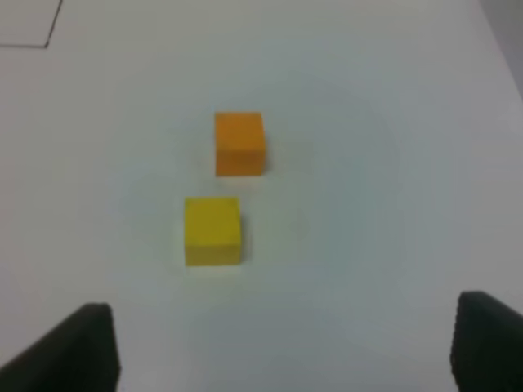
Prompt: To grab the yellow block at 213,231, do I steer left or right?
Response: left

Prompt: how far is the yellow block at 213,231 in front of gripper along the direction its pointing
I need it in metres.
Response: approximately 0.221 m

